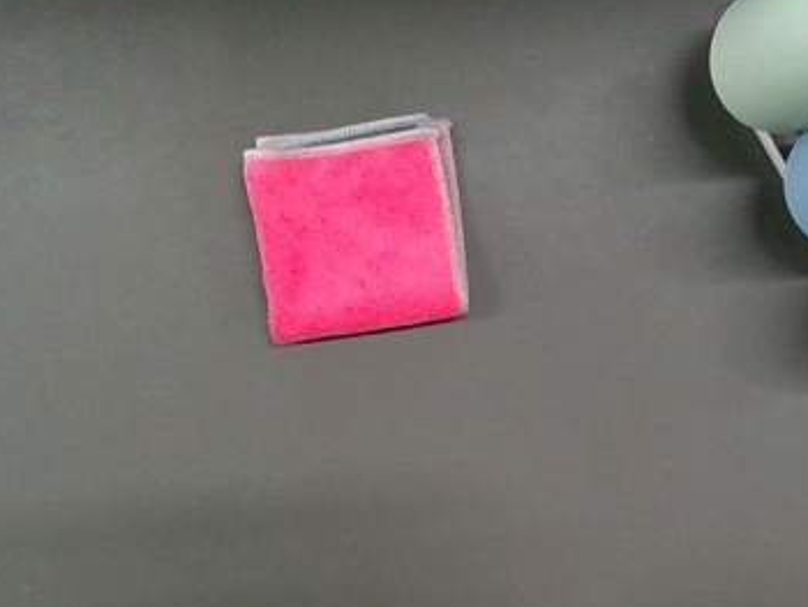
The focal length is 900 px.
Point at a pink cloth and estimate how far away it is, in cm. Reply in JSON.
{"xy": [354, 204], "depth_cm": 53.3}
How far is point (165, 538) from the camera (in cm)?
59.2
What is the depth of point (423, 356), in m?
0.57
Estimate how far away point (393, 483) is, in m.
0.58
